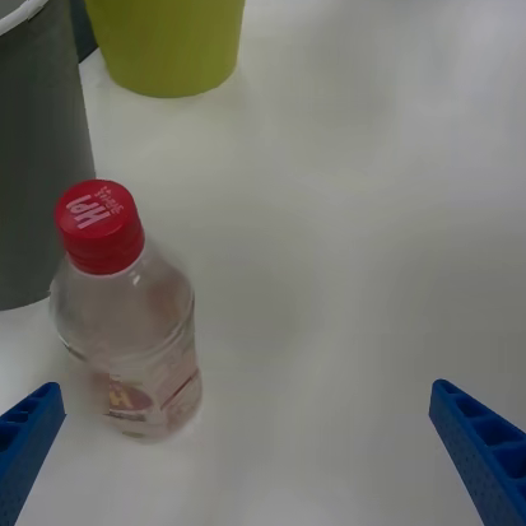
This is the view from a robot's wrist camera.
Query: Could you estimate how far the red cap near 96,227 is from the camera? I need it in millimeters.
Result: ~182 mm
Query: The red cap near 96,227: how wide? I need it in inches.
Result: ~1.1 in
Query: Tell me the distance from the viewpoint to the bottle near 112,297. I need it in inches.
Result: ~8.1 in
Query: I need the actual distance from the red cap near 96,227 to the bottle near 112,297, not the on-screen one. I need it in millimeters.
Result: ~37 mm
